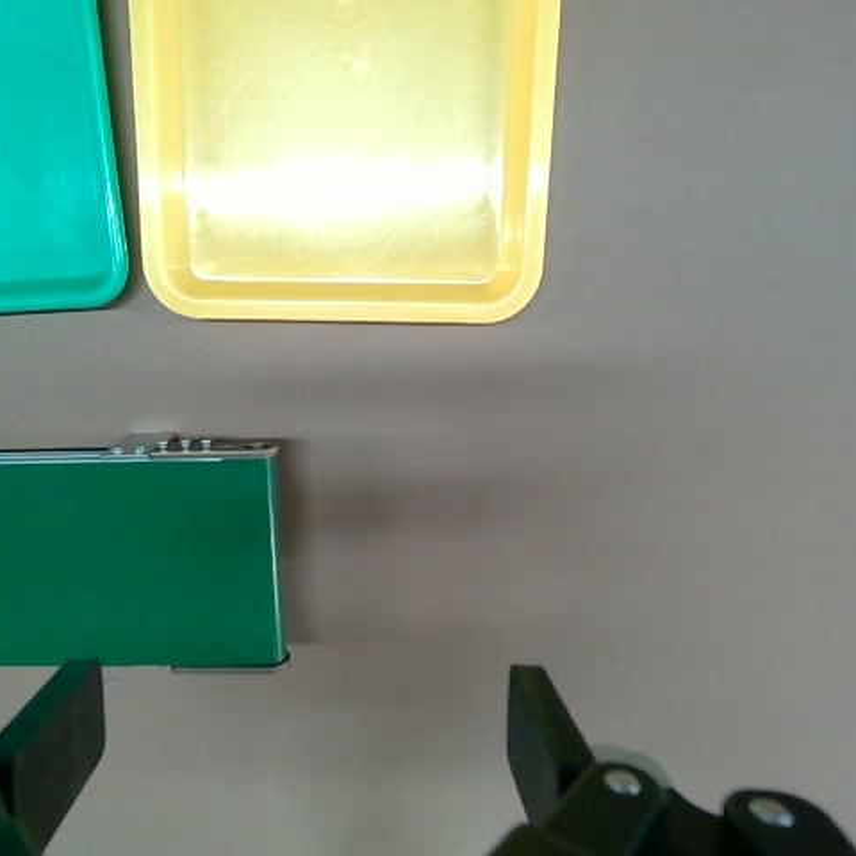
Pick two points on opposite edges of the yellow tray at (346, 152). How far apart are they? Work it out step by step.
Actual span: about 26.2 cm
Edge pixels: (139, 161), (548, 161)
Span in pixels = 548 - 139 = 409 px
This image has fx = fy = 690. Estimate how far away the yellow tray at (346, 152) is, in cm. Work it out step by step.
Depth = focal length * actual span / span in pixels = 690 * 26.2 / 409 = 44.2 cm
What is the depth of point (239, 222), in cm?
47.6
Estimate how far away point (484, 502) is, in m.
0.52
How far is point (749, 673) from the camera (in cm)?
54.0
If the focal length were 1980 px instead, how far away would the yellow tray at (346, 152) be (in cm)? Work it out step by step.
Depth = focal length * actual span / span in pixels = 1980 * 26.2 / 409 = 126.8 cm
